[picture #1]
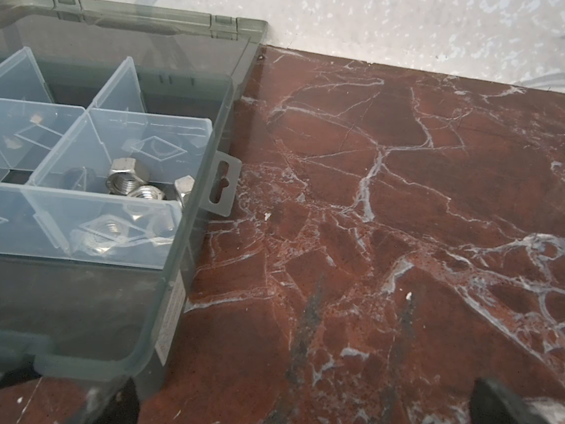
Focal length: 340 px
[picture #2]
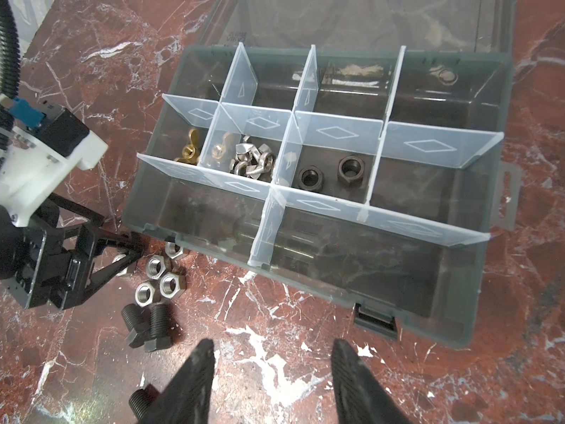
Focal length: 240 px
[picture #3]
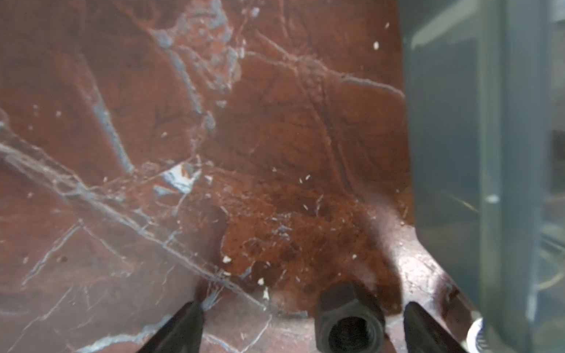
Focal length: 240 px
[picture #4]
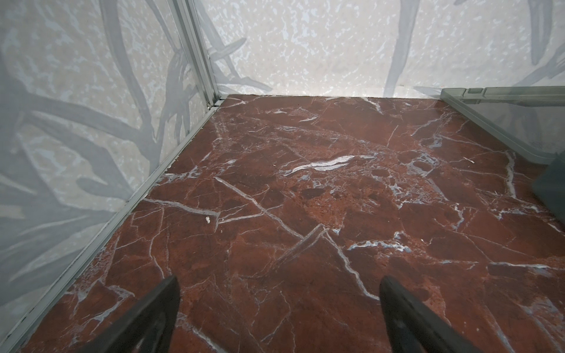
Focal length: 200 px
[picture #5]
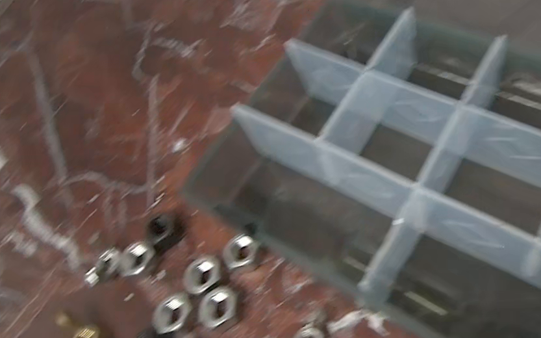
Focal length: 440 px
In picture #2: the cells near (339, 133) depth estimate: 8.4 in
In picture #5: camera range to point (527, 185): 10.7 in
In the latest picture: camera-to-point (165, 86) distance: 17.9 in
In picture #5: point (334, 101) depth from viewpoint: 14.5 in
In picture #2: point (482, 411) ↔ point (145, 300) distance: 12.2 in
